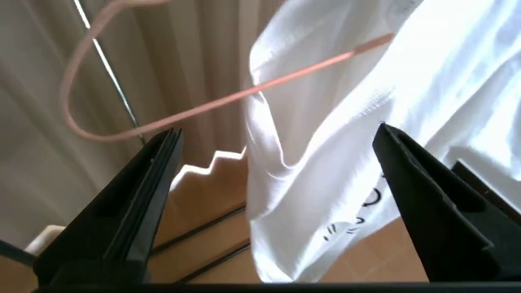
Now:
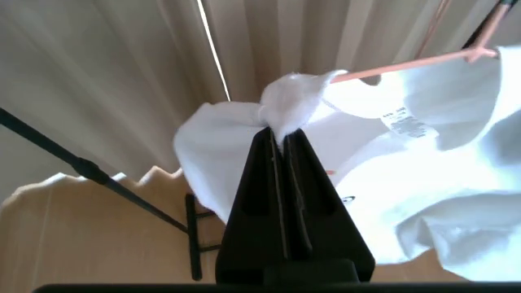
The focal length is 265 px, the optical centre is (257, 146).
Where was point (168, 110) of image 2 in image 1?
[55, 134]
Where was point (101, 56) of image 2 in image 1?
out of view
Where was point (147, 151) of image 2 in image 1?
[33, 197]
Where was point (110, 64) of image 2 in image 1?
out of view
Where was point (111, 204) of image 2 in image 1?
out of view
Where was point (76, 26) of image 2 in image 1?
out of view
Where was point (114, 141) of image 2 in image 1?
out of view
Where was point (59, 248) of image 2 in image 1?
out of view
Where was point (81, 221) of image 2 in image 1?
out of view
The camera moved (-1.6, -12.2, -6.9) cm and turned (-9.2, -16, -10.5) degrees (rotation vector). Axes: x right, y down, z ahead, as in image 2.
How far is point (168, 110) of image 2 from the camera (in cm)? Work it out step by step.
Same point in image 1: (55, 134)
Lens distortion: small
Corrected for the turn = (55, 134) rotated by (9.2, 16, 10.5) degrees = (158, 69)
Disparity in y = 69 - 110 = -41 px
Pixels from centre = 69 - 146 = -77 px
Depth = (focal length · move down - pixels from centre · move ahead) / disparity = (265 · (-12.2) - (-77) · (-6.9)) / (-41) = (-3233 - 531.3) / (-41) = -3764.3 / (-41) = 91.8 cm
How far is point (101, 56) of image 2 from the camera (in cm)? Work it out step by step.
Same point in image 1: out of view, so can't triangulate
Estimated depth ≈ 68.1 cm
